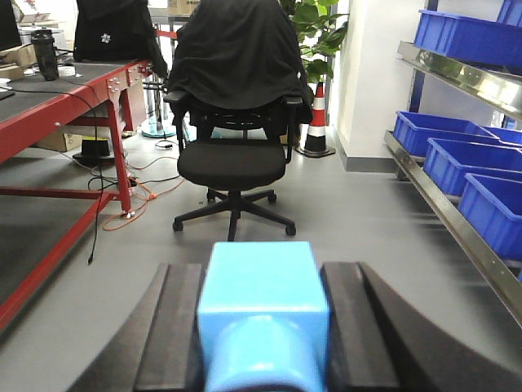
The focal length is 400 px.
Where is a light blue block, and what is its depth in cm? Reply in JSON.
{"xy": [263, 314], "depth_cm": 8.4}
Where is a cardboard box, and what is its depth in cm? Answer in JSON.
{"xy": [20, 55], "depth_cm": 184.1}
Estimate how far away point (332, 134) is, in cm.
319.5
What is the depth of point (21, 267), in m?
1.766
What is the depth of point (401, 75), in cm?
236.1
